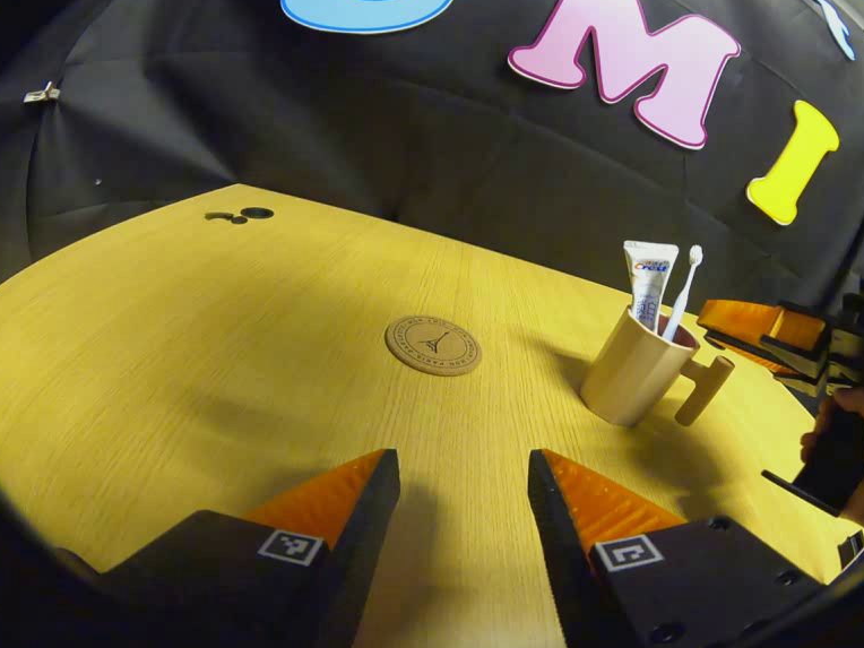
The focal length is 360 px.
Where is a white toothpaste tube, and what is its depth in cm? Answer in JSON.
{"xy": [650, 276], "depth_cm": 29.3}
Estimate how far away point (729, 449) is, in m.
0.28
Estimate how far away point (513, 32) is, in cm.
39.1
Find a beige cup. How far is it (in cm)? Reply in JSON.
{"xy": [629, 378], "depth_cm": 27.7}
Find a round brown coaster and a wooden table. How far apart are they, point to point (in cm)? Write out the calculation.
Round brown coaster: at (432, 345), depth ≈ 32.7 cm
Wooden table: at (201, 366), depth ≈ 20.1 cm
Offset across the image ≈ 15.6 cm
Depth offset = 32.7 - 20.1 = 12.6 cm
Distance = √(offset across the image² + depth offset²) = √(15.6² + 12.6²) = 20.1 cm
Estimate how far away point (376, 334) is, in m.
0.32
